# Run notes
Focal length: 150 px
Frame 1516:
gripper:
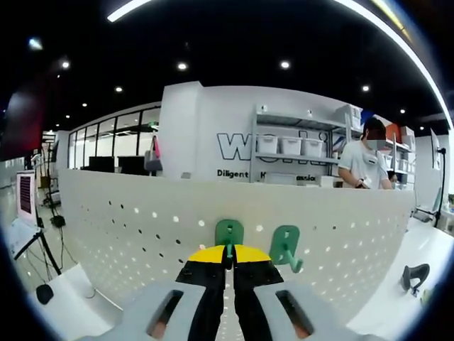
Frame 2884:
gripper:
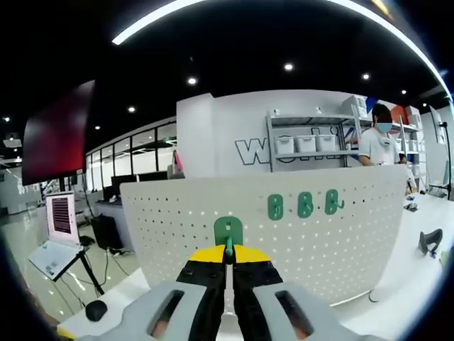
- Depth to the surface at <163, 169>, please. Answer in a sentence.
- Measured from the camera, the surface at <163, 169> is 353.1 centimetres away.
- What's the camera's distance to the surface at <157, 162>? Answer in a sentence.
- The range from the camera to the surface at <157, 162> is 357.5 centimetres.
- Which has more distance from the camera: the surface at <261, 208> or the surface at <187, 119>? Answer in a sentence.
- Of the surface at <187, 119> and the surface at <261, 208>, the camera is farther from the surface at <187, 119>.
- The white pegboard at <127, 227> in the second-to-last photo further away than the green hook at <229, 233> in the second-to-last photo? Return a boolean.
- true
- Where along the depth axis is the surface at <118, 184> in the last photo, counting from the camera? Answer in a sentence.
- The camera is separated from the surface at <118, 184> in the last photo by 218.0 centimetres.
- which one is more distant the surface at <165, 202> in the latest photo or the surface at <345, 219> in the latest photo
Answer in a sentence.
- Comparing the surface at <345, 219> in the latest photo and the surface at <165, 202> in the latest photo, the more distant object is the surface at <165, 202> in the latest photo.
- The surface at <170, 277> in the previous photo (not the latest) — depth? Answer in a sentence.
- Seen from the camera, the surface at <170, 277> in the previous photo (not the latest) lies at a depth of 14.4 centimetres.
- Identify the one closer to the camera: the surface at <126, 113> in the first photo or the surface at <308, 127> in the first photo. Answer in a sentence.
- Out of the surface at <126, 113> in the first photo and the surface at <308, 127> in the first photo, closest to the camera is the surface at <308, 127> in the first photo.
